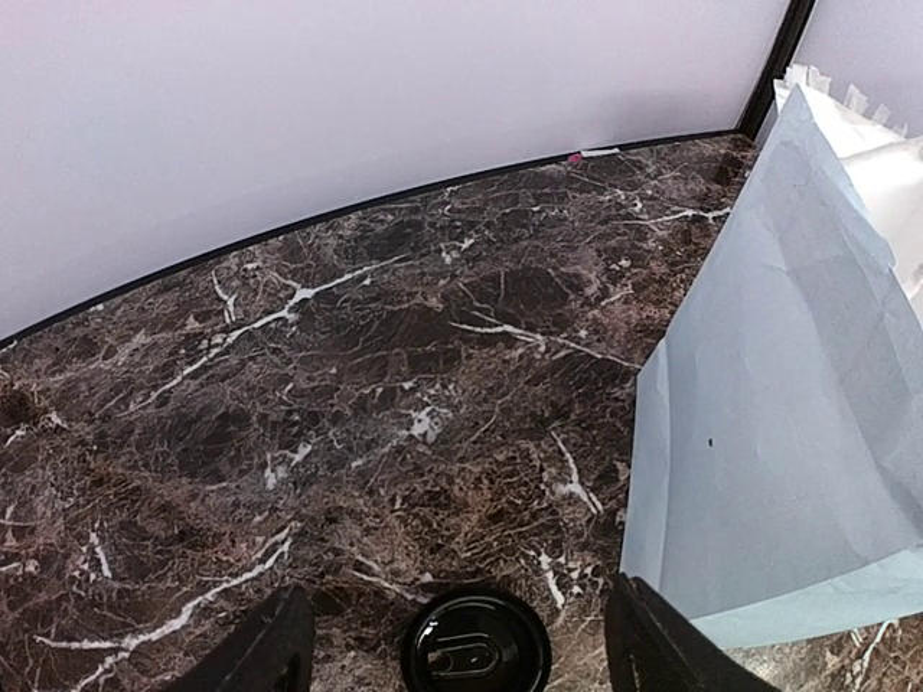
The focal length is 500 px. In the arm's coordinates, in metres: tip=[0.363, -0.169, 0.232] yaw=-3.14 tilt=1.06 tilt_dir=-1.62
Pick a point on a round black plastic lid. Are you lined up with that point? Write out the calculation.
Round black plastic lid: at (476, 645)
Going straight down, the gripper lands at: (430, 646)
Error right in the image ~ 0.028 m
Error up in the image ~ 0.000 m
Image right, in the arm's axes = (cos(yaw), sin(yaw)) = (cos(-3.14), sin(-3.14)) = (-1.000, -0.002)
Image up, in the arm's axes = (-sin(yaw), cos(yaw)) = (0.002, -1.000)
Move = error right * image right + error up * image up = 0.028 * (-1.000, -0.002) + 0.000 * (0.002, -1.000) = (-0.028, 0.000) m
Target = tip + move = (0.363, -0.169) + (-0.028, 0.000) = (0.335, -0.169) m
Length of the move = sqrt((-0.028)**2 + 0.000**2) = 0.028 m
Lined up (within 0.02 m)? 0.028 >= 0.02, so no
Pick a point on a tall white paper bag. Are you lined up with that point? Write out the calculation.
Tall white paper bag: at (779, 404)
Going straight down, the gripper lands at: (430, 646)
Error right in the image ~ 0.129 m
Error up in the image ~ 0.067 m
Image right, in the arm's axes = (cos(yaw), sin(yaw)) = (cos(-3.14), sin(-3.14)) = (-1.000, -0.002)
Image up, in the arm's axes = (-sin(yaw), cos(yaw)) = (0.002, -1.000)
Move = error right * image right + error up * image up = 0.129 * (-1.000, -0.002) + 0.067 * (0.002, -1.000) = (-0.129, -0.067) m
Target = tip + move = (0.363, -0.169) + (-0.129, -0.067) = (0.234, -0.236) m
Length of the move = sqrt((-0.129)**2 + (-0.067)**2) = 0.145 m
Lined up (within 0.02 m)? 0.145 >= 0.02, so no
